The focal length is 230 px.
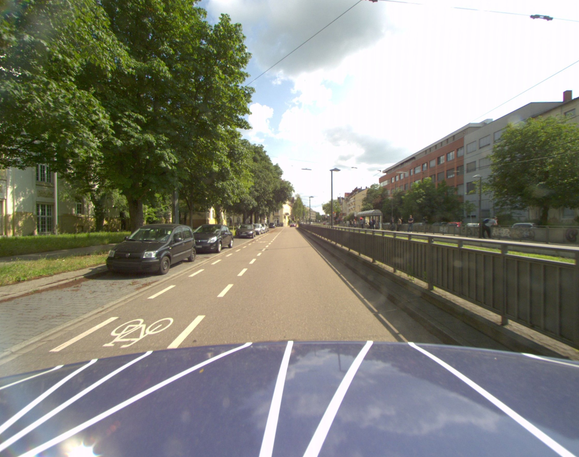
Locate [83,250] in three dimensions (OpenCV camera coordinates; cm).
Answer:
(-1119, 118, 1288)

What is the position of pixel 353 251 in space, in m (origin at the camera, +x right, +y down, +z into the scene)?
(2.50, 0.90, 9.09)

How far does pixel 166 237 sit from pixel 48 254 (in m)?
6.69

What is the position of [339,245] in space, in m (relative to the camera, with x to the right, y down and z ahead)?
(2.49, 0.86, 11.62)

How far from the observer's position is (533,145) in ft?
74.1

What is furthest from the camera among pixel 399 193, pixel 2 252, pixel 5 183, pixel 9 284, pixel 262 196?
pixel 399 193

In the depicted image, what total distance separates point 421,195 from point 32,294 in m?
52.6

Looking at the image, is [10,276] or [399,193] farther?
[399,193]

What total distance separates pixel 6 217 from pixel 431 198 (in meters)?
57.6

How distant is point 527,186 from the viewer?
25187 mm

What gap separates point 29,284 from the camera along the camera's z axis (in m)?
6.15

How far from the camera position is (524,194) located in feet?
85.6

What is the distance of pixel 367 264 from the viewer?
24.5 ft

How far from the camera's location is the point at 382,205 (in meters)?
65.4

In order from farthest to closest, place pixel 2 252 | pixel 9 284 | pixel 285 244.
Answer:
pixel 285 244, pixel 2 252, pixel 9 284

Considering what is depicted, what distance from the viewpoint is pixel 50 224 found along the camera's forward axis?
24.9m

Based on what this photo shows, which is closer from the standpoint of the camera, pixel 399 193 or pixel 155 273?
pixel 155 273

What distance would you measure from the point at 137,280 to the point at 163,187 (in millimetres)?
5503

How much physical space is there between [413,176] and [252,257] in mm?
77311

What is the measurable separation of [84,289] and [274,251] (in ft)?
28.1

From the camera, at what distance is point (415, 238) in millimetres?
21289

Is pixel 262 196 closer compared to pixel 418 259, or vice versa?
pixel 418 259

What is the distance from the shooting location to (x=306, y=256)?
437 inches
